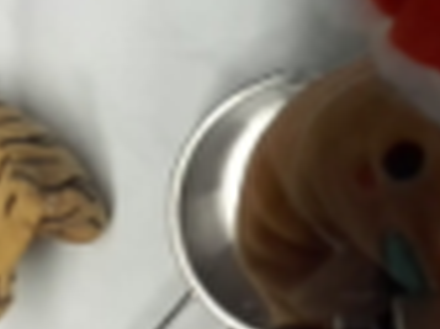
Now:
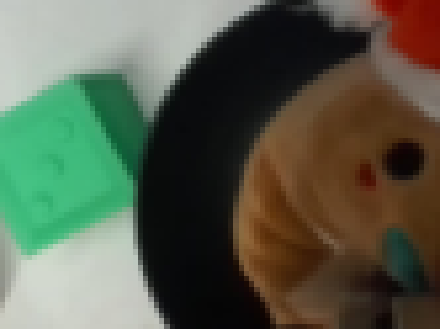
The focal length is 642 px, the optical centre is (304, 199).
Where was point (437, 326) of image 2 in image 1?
on the gripper
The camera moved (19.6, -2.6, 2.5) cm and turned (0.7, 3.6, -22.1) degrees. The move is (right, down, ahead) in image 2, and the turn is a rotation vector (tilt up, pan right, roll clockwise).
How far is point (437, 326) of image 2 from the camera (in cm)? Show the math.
Same point in image 1: it moves with the camera, so can't triangulate
Depth ≈ 10.7 cm
